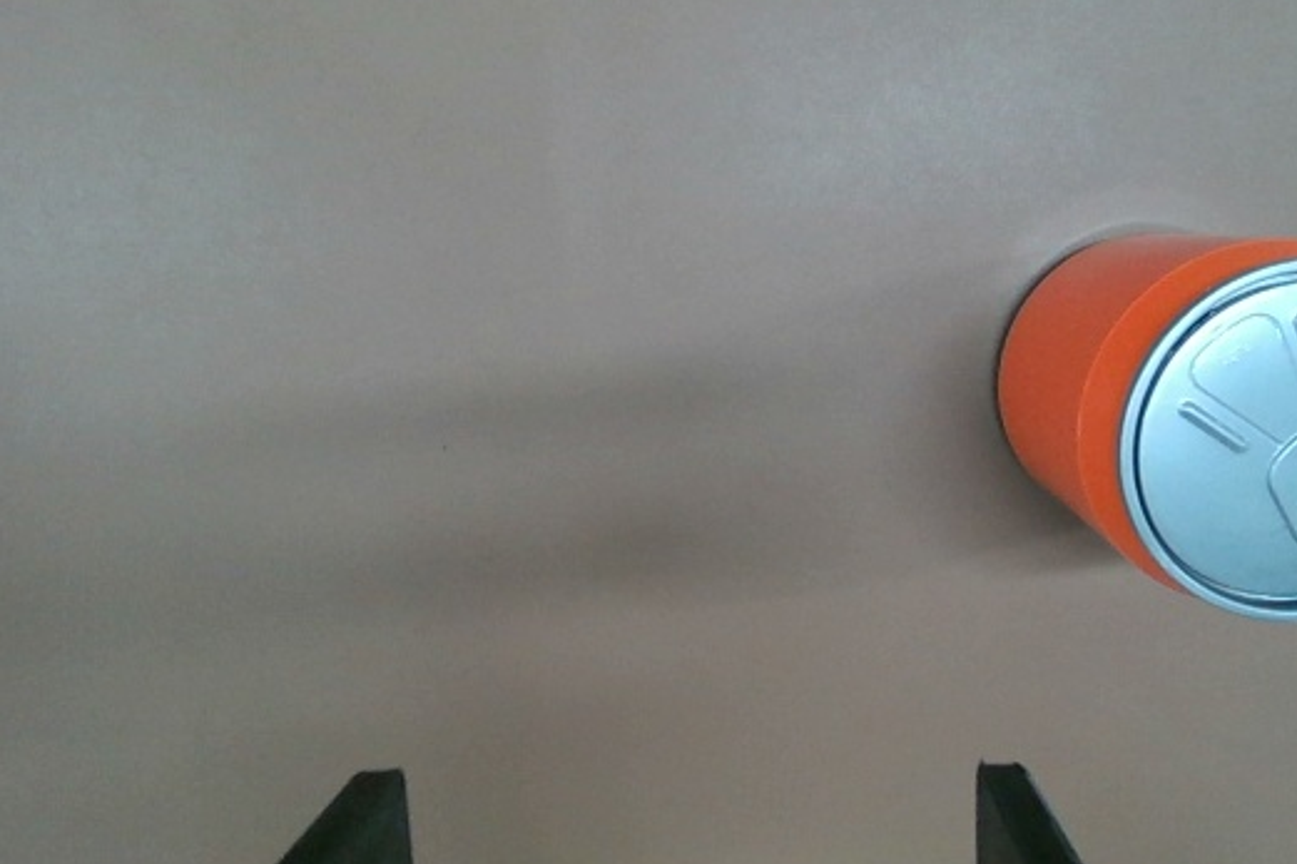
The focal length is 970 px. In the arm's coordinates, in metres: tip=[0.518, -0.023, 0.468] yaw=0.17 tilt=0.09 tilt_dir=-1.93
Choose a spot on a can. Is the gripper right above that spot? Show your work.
Can: pixel (1263, 414)
Spot straight below the gripper: (765, 383)
Gap right in the picture ≈ 0.224 m
Gap up in the picture ≈ 0.013 m (measured parallel to the ground, though from here the point appears below the landing spot)
Picture right, in the arm's axes = (cos(yaw), sin(yaw)) = (cos(0.17), sin(0.17)) = (0.986, 0.169)
Picture up, in the arm's axes = (-sin(yaw), cos(yaw)) = (-0.169, 0.986)
Move = gap right · picture right + gap up · picture up = 0.224 · (0.986, 0.169) + 0.013 · (-0.169, 0.986) = (0.219, 0.051) m
New position = tip + move = (0.518, -0.023) + (0.219, 0.051) = (0.737, 0.028) m
Distance to move = √(0.219² + 0.051²) = 0.225 m
Lined up (within 0.02 m)? 0.225 ≥ 0.02, so no
